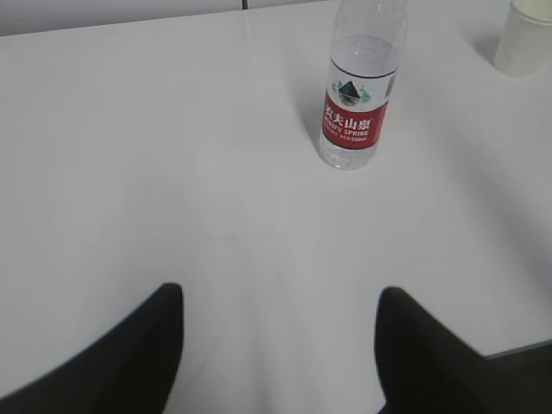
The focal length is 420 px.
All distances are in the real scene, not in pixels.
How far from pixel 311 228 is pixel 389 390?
0.972 ft

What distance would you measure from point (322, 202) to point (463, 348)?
33.7 cm

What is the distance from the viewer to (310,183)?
1.441ft

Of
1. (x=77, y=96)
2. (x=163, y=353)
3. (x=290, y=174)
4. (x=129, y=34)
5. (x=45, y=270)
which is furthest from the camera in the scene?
(x=129, y=34)

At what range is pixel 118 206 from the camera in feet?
1.380

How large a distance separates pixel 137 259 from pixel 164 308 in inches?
11.88

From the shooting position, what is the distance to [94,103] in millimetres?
519

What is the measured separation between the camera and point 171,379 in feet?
0.357

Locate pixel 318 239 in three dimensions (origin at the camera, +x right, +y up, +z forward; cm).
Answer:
(4.0, -4.4, 39.7)

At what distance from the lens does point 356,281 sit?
0.370 meters

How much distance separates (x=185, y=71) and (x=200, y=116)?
9.6cm

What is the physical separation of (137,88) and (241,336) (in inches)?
13.74

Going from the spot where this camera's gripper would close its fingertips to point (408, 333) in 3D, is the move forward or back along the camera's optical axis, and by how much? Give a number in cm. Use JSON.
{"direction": "back", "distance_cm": 2.5}

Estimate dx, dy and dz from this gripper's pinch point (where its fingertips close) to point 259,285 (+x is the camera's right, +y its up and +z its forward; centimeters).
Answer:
(-1.7, -4.9, 24.6)

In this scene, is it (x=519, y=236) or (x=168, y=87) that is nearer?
(x=519, y=236)

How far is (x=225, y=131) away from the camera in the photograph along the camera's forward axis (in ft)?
1.604

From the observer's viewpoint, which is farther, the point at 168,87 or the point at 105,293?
the point at 168,87

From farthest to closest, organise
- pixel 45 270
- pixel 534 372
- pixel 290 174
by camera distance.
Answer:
pixel 290 174 → pixel 45 270 → pixel 534 372

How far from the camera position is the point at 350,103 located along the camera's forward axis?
377mm

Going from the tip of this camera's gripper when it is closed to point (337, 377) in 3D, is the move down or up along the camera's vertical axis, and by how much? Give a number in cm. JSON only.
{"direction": "down", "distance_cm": 10.7}

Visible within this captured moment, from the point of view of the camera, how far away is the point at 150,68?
56.4 centimetres

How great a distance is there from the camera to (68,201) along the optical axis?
42.4 cm

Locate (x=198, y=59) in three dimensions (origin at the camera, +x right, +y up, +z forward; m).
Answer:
(-0.105, 0.180, 0.576)

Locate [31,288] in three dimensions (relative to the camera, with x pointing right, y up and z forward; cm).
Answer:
(-20.8, -8.1, 36.5)

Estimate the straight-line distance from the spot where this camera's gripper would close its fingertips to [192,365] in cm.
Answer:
23.7

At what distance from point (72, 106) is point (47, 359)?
1.002 ft
